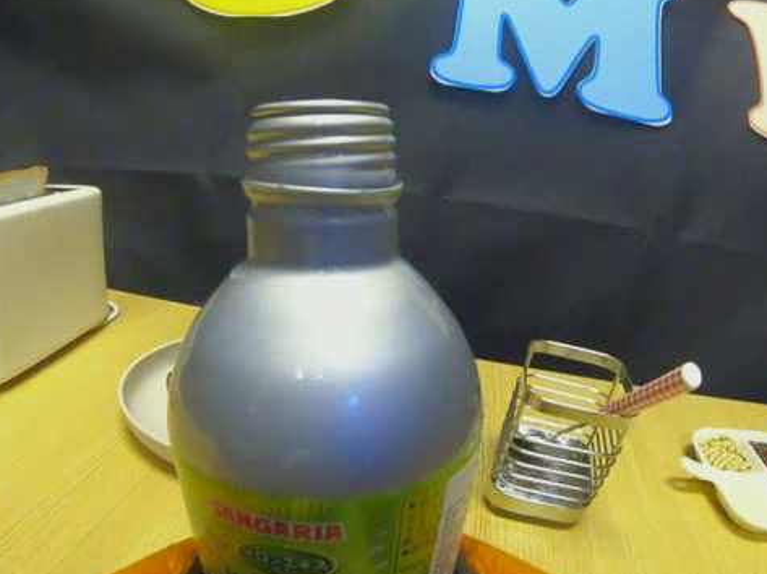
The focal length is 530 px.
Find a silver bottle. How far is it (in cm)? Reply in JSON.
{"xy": [326, 388], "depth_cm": 8.0}
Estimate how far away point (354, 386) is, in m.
0.08
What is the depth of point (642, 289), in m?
0.59
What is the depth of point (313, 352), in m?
0.08
